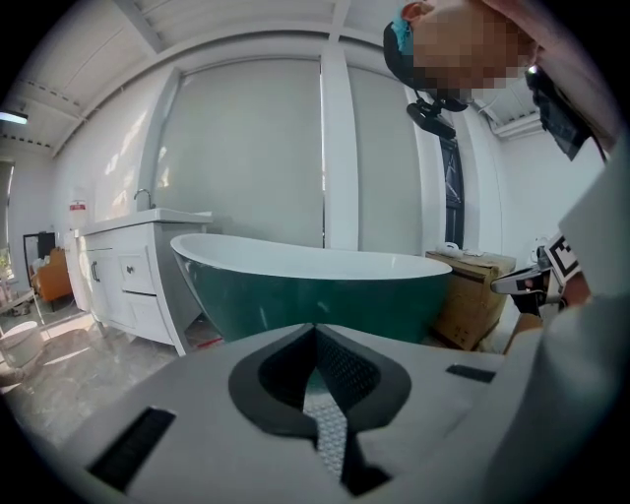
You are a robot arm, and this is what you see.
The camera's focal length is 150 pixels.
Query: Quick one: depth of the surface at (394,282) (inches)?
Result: I'd say 14.7 inches.
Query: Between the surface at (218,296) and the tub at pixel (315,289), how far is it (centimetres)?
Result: About 20.7 centimetres.
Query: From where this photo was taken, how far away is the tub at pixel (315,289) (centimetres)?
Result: It's about 30.6 centimetres away.
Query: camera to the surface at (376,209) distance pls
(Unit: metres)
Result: Roughly 1.206 metres from the viewpoint.
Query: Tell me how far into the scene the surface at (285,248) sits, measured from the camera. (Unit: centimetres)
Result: Estimated at 93.8 centimetres.
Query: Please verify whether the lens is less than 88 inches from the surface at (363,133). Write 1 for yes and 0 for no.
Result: 1
